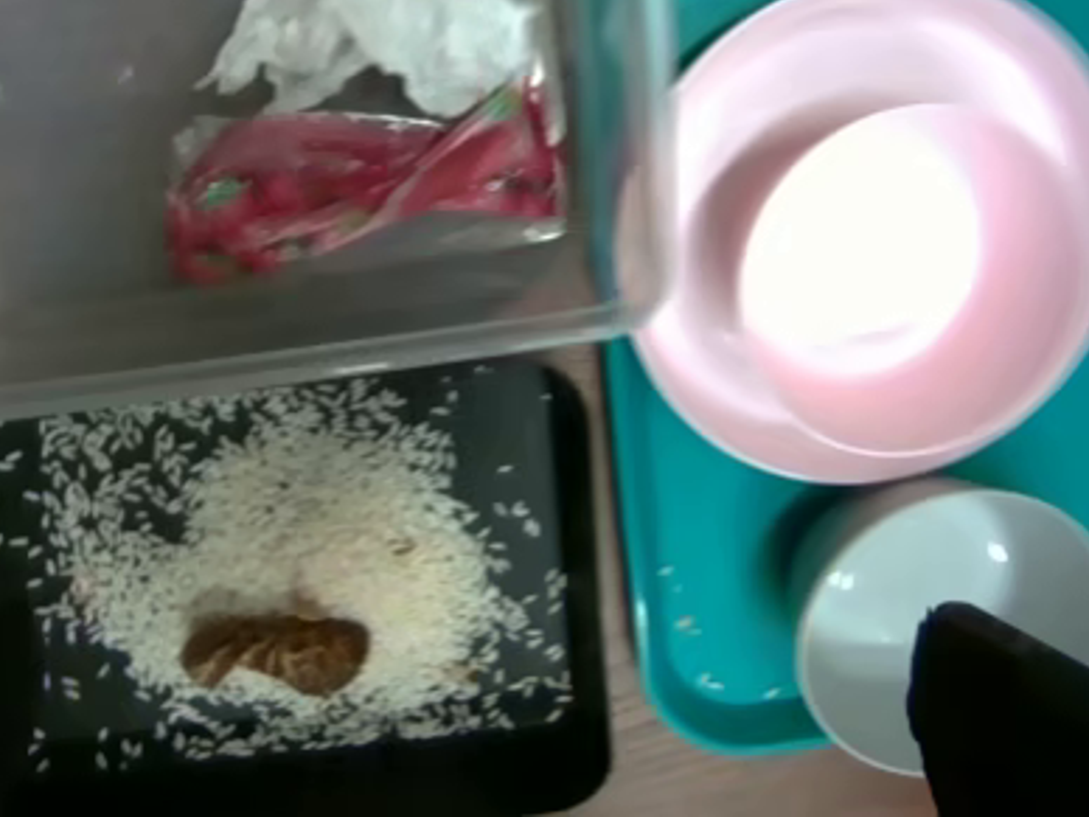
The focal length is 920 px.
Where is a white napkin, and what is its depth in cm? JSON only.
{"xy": [380, 1], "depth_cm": 28.5}
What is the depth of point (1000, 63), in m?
0.320
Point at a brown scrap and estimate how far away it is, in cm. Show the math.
Location: (268, 644)
Edges: (183, 654), (366, 654)
Span in pixels = 366 − 183 = 183 px
True span ≈ 7.2 cm
Distance from the camera = focal length × true span / span in pixels = 920 × 7.2 / 183 = 36.2 cm
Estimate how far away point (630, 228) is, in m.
0.319
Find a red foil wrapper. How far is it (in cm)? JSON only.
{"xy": [366, 186], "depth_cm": 31.4}
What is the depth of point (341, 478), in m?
0.363
